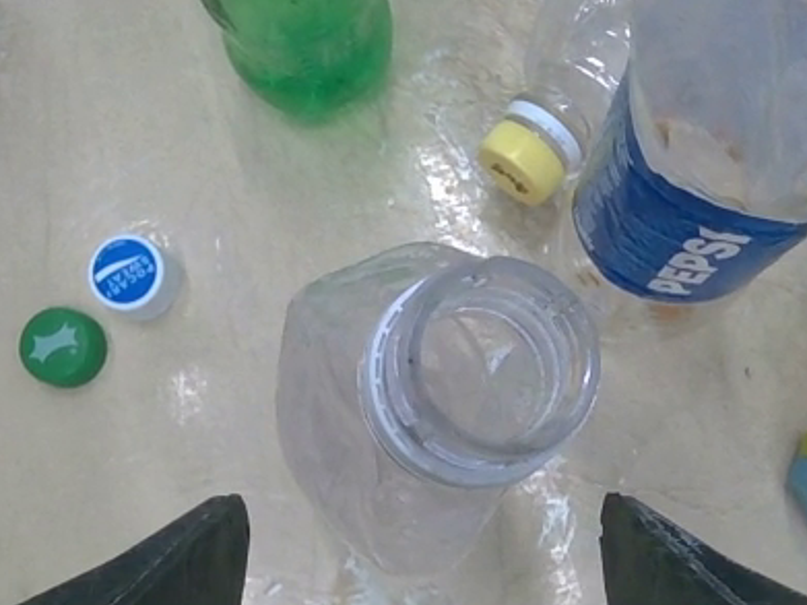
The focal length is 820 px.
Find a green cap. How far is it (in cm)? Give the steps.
Location: (62, 343)
Edge pixels: (19, 347), (106, 347)
Span in the image = 106 - 19 = 87 px
Real span ≈ 3.1 cm
Depth = focal length × real span / span in the image = 820 × 3.1 / 87 = 29.2 cm
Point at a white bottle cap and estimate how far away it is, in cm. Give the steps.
Location: (135, 279)
Edge pixels: (101, 245), (163, 308)
Span in the image = √((163 - 101)² + (308 - 245)²) = 88 px
Real span ≈ 3.2 cm
Depth = focal length × real span / span in the image = 820 × 3.2 / 88 = 29.8 cm
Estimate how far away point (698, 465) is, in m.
0.299
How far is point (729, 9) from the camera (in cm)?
13.1
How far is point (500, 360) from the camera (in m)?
0.100
